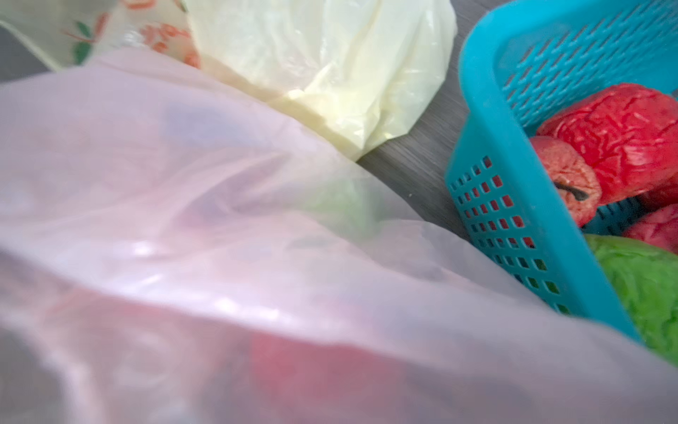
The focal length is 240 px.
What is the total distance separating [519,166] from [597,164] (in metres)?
0.105

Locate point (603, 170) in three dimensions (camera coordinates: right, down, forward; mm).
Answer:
(163, -24, 141)

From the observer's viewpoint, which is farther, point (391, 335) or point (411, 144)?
point (411, 144)

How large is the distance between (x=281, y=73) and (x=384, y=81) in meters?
0.068

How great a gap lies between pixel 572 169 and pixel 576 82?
0.064 m

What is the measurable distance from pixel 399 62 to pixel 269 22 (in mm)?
83

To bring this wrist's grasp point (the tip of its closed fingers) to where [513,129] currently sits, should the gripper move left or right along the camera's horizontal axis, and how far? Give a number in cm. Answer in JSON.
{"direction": "right", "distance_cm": 7.1}

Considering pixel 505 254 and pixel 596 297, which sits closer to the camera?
pixel 596 297

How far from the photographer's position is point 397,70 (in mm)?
151

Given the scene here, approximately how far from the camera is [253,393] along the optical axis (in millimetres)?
71

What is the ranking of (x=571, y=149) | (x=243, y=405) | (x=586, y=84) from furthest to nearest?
(x=586, y=84) > (x=571, y=149) > (x=243, y=405)

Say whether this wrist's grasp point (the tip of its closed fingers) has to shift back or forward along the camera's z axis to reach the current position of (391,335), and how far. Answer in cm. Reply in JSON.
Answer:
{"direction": "back", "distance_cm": 1.8}

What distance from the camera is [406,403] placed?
68 millimetres

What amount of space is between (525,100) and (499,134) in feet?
0.298

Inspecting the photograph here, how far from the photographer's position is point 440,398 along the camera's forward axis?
0.071 metres

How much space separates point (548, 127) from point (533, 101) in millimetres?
23

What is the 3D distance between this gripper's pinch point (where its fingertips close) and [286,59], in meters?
0.158

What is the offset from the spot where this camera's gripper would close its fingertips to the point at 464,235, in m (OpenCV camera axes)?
(0.105, -0.035, 0.090)

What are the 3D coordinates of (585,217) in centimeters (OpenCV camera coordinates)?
(14.1, 0.2, 13.0)

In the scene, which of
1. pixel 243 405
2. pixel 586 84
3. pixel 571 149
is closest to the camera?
pixel 243 405

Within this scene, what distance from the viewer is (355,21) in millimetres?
147

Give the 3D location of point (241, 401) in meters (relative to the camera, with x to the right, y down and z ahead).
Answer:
(-0.027, 0.053, 0.072)

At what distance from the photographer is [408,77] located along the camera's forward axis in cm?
15.3

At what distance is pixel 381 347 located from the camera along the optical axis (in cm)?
7.5

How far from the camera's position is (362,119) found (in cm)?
15.7

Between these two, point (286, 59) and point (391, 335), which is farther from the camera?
point (286, 59)

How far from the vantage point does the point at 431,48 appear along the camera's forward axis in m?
0.147
